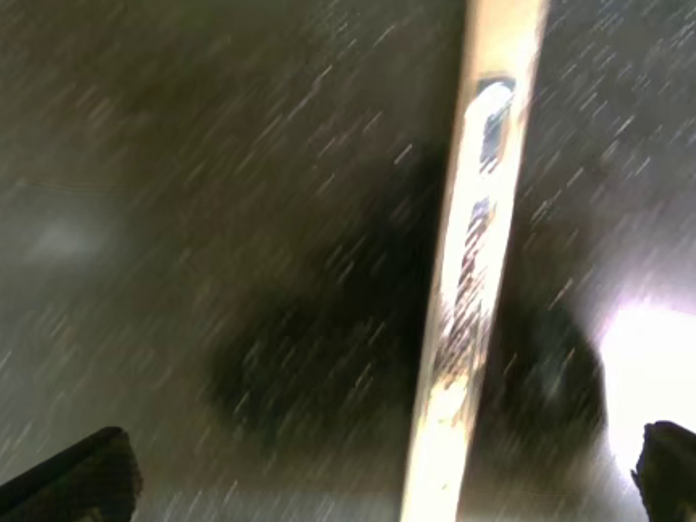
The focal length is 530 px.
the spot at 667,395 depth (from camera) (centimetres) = 10.9
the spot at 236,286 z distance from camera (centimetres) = 11.7
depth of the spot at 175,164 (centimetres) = 11.7
